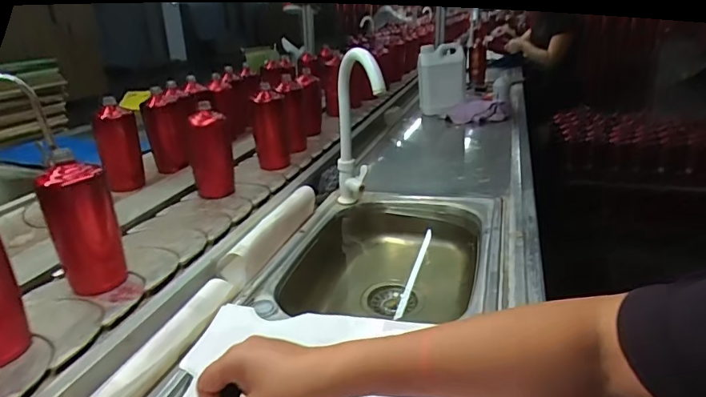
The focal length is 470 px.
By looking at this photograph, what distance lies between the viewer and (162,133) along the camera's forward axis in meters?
1.182

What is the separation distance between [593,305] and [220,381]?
0.305 meters

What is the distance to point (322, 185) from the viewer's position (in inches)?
43.09

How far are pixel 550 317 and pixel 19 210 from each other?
39.78 inches

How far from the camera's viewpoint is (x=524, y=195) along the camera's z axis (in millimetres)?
931

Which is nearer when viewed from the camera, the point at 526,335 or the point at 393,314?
the point at 526,335

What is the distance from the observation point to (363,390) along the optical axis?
38.3cm

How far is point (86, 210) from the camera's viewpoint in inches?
25.76

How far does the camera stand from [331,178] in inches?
42.58

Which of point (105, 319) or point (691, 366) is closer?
point (691, 366)

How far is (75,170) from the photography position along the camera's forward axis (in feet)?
2.117

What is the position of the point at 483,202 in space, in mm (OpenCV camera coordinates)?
(256, 9, 935)

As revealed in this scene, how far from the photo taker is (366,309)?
2.523ft

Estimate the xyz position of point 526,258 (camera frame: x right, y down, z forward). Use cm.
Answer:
(26.0, 8.9, 71.0)

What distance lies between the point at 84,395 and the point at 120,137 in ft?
2.334

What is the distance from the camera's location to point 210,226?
862 millimetres

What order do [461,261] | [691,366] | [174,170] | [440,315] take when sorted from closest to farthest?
[691,366]
[440,315]
[461,261]
[174,170]

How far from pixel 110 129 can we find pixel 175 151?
0.173 metres

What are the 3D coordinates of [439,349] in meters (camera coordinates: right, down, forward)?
(0.071, 0.123, 0.386)

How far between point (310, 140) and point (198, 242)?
724 mm

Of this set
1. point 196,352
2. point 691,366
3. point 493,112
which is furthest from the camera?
point 493,112

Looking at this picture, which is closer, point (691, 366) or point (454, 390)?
point (691, 366)

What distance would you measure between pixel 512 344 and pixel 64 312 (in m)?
0.572
